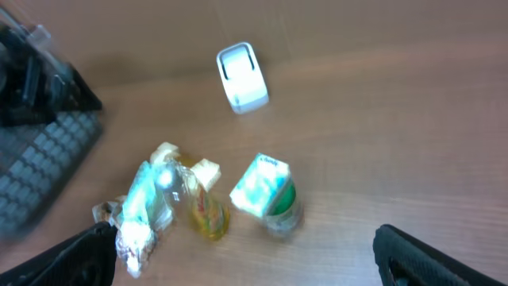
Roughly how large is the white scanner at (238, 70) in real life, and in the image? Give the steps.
Physical size ≈ 15.5 cm
Opposite edges: (230, 47), (253, 109)
Apparent size = √((253 - 230)² + (109 - 47)²) = 66 px
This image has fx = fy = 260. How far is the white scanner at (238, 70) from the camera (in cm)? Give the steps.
Depth = focal length × physical size / apparent size = 260 × 15.5 / 66 = 61.1 cm
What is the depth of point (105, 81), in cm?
93.2
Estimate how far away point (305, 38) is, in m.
0.612
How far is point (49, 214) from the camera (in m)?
0.596
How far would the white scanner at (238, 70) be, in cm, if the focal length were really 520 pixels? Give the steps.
Depth = focal length × physical size / apparent size = 520 × 15.5 / 66 = 122.1 cm
